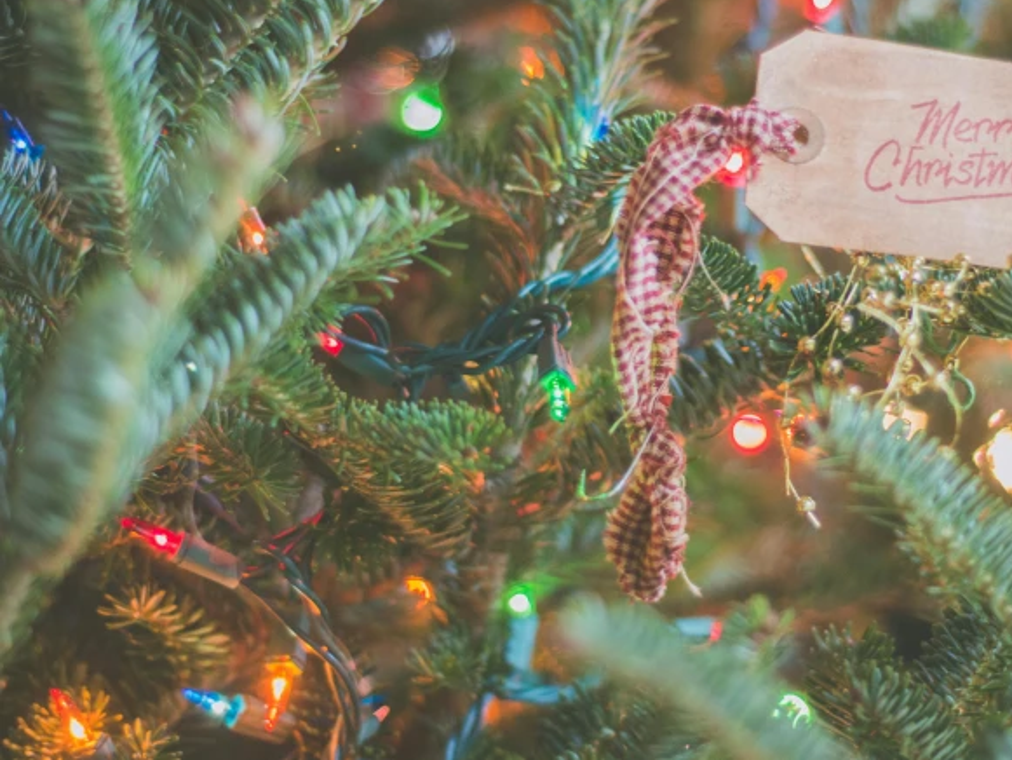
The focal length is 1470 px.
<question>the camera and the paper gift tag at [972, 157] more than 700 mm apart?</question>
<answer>No</answer>
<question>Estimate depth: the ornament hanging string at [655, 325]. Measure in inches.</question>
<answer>16.1 in</answer>
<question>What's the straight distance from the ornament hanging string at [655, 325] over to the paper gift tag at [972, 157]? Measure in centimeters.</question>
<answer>10.5 cm</answer>
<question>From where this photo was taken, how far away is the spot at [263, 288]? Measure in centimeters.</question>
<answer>35.3 cm</answer>
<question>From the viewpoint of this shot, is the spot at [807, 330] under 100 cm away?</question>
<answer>Yes</answer>
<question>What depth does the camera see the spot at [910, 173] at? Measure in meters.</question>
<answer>0.427 m</answer>
